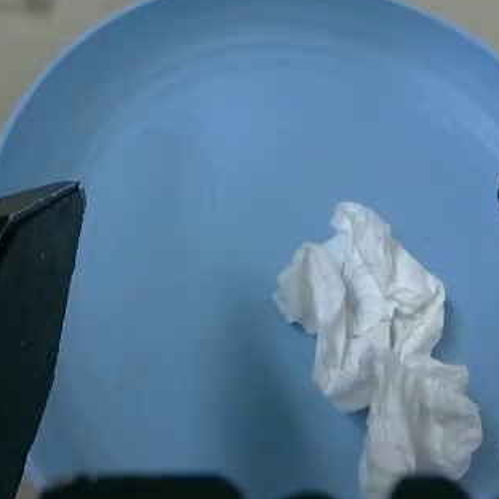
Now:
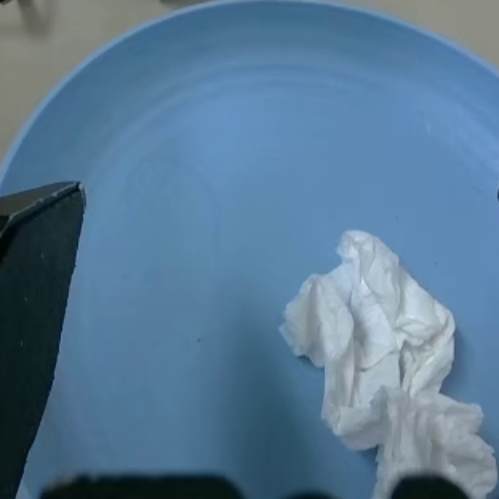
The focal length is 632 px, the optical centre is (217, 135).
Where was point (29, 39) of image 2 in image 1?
[30, 15]
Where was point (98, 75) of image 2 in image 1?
[97, 50]
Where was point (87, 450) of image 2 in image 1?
[83, 411]
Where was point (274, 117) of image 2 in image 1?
[271, 95]
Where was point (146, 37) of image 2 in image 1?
[145, 14]
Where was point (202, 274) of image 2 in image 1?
[198, 245]
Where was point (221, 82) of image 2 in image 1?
[219, 60]
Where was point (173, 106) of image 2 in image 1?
[171, 82]
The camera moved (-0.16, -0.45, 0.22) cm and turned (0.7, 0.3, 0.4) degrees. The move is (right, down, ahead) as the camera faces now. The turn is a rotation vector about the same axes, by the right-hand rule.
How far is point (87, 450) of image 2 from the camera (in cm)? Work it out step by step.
In image 1: (83, 411)
Lens distortion: small
Corrected for the turn = (83, 411) rotated by (-0.7, -0.3, -0.4) degrees = (81, 422)
Shift in y = 422 − 450 = -28 px
Pixels from centre = 422 − 135 = 287 px
Depth = (focal length × move down − pixels from centre × move ahead) ÷ shift = (632 × (-0.45) − 287 × 0.22) ÷ (-28) = (-284.4 − 63.14) ÷ (-28) = -347.54 ÷ (-28) = 12.4 cm
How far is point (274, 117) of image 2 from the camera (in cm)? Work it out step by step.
In image 1: (271, 95)
Lens distortion: small
Corrected for the turn = (271, 95) rotated by (-0.7, -0.3, -0.4) degrees = (267, 102)
Shift in y = 102 − 117 = -15 px
Pixels from centre = 102 − 135 = -33 px
Depth = (focal length × move down − pixels from centre × move ahead) ÷ shift = (632 × (-0.45) − (-33) × 0.22) ÷ (-15) = (-284.4 − (-7.26)) ÷ (-15) = -277.14 ÷ (-15) = 18.5 cm
